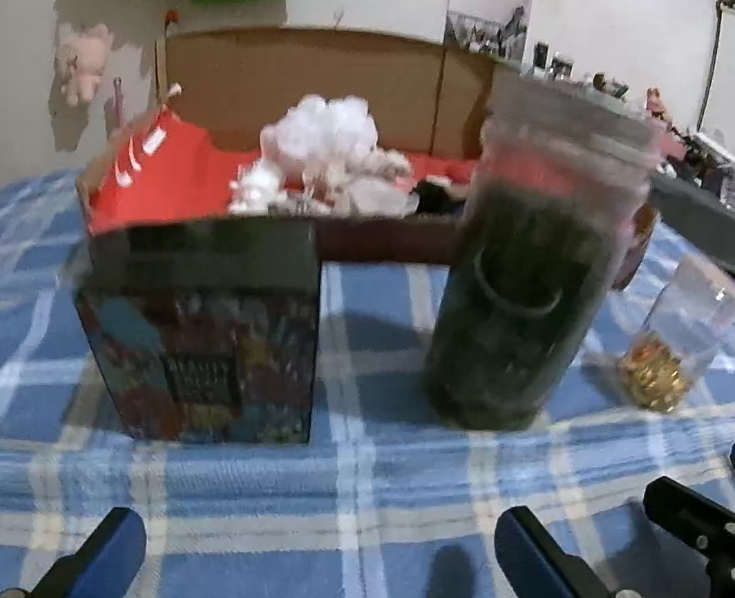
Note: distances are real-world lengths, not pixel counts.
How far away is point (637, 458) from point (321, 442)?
0.144 m

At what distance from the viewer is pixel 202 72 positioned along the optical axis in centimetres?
36.0

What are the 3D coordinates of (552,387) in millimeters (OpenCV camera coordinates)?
(72, 31, 150)

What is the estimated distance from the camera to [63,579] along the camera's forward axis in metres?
0.053

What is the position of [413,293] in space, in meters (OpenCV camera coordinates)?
(0.023, -0.003, 0.217)

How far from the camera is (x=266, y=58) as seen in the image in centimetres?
37.0

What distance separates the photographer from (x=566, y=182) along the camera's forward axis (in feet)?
0.345

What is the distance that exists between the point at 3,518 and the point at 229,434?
3.56 inches

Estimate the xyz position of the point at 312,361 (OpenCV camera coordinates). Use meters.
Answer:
(-0.016, 0.018, 0.121)

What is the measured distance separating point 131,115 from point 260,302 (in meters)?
1.353

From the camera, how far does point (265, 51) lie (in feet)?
1.199

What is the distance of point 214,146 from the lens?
1.338ft

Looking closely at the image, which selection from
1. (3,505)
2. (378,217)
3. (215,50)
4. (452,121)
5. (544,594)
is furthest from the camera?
(452,121)

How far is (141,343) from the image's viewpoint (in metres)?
0.100

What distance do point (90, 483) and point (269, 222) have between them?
10.4 centimetres

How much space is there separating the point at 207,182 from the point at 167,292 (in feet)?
0.875

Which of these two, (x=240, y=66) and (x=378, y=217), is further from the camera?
(x=240, y=66)

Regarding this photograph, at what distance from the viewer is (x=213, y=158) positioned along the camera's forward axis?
15.11 inches

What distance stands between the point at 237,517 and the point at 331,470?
3.4cm

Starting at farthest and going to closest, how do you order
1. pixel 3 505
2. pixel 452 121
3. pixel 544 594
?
pixel 452 121 → pixel 3 505 → pixel 544 594

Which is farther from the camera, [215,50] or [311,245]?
[215,50]

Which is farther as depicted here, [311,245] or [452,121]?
[452,121]

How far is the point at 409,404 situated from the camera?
164 mm
